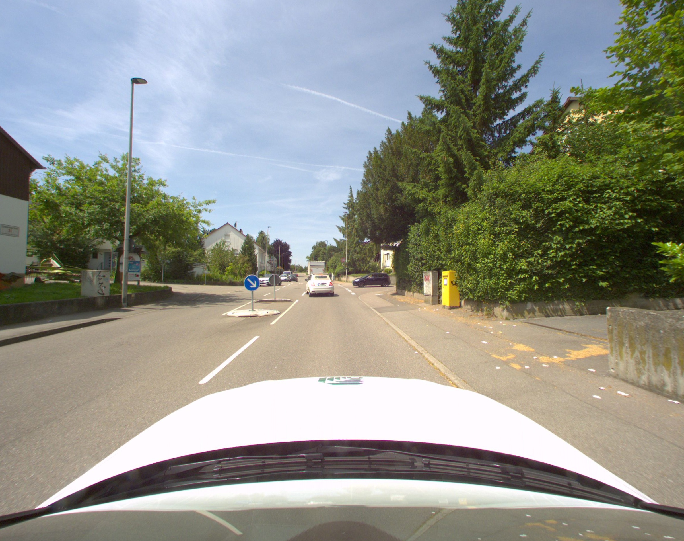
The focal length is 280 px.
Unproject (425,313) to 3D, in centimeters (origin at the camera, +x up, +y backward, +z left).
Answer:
(-140, -911, -272)

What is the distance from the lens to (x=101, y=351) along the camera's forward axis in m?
5.48

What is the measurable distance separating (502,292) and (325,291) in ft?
36.9

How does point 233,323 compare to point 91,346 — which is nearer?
point 91,346

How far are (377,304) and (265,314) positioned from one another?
5.23 meters

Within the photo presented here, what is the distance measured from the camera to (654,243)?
3.50 metres

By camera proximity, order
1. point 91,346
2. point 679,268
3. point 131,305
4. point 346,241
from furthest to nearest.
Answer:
point 346,241 → point 131,305 → point 91,346 → point 679,268

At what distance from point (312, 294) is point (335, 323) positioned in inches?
370

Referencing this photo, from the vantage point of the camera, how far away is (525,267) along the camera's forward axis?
23.9 ft

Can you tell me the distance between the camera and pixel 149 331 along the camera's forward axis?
7.41 meters

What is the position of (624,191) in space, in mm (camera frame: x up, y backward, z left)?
(1971, -7145, -7149)

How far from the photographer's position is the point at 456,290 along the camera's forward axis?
9.10m

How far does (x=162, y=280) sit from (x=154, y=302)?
18817 mm

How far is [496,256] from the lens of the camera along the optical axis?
758 centimetres

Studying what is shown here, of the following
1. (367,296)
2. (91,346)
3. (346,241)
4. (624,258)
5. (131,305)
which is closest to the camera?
(91,346)

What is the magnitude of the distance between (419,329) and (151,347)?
19.9ft

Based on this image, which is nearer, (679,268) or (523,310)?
(679,268)

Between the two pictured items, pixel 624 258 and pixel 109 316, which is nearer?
pixel 624 258

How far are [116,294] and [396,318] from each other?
12182 mm

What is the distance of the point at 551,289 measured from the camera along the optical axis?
7467 millimetres

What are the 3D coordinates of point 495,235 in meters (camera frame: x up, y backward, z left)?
(0.95, -7.80, -4.27)

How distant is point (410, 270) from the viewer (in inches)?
525

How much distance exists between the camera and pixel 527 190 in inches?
295
